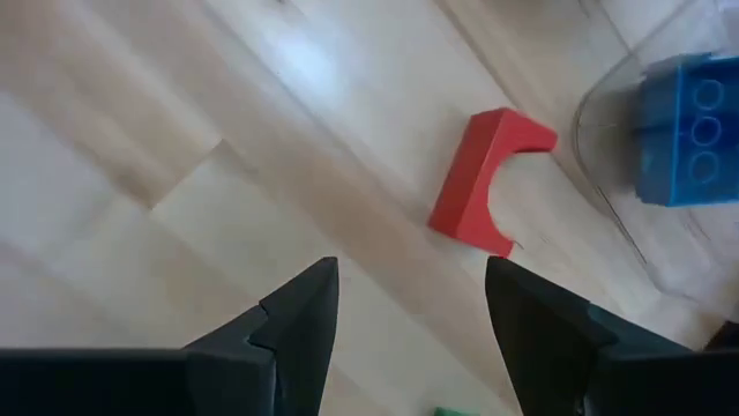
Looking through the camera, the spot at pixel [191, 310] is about 171 mm away.
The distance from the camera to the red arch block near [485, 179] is 167 mm.
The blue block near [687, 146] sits 184 mm from the camera.
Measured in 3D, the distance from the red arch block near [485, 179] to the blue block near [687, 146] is 108 mm.
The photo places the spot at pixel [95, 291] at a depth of 161 mm.
